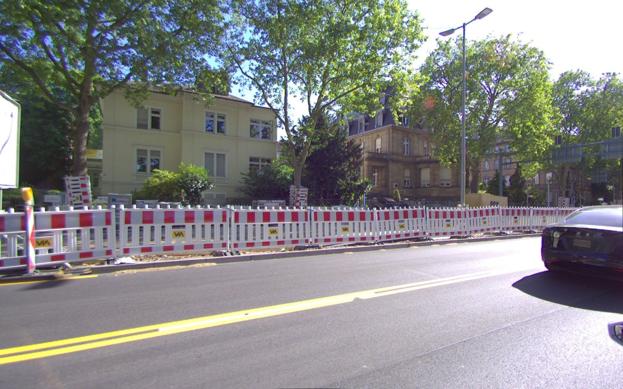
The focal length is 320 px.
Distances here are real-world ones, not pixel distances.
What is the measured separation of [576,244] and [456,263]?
2558 millimetres

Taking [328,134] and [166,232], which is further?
[328,134]

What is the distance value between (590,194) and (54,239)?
3675 inches

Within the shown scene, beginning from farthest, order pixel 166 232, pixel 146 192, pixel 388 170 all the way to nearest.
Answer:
pixel 388 170 > pixel 146 192 > pixel 166 232

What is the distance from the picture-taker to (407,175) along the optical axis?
42.8 m

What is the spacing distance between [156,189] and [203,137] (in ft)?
22.9

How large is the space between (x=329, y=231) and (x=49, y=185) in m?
60.8

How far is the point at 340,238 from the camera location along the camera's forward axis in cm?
906

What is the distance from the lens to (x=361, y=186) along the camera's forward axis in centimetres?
3030

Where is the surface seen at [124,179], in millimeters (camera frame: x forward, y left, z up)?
(25907, 15366, 1339)

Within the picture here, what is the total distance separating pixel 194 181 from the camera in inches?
910

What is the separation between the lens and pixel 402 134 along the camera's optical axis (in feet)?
139

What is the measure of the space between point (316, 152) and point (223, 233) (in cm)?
1290

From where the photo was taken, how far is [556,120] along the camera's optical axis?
3929 cm

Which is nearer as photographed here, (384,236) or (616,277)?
(616,277)

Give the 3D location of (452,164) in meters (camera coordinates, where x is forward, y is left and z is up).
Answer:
(40.66, -17.65, 4.01)

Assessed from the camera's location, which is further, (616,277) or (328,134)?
(328,134)

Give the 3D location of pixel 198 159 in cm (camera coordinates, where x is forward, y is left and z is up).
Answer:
(2741, 995, 310)

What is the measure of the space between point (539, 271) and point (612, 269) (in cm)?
157

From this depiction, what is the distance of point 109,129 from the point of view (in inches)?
999

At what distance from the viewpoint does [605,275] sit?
203 inches

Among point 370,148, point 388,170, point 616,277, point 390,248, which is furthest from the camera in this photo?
point 370,148

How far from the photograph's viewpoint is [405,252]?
336 inches
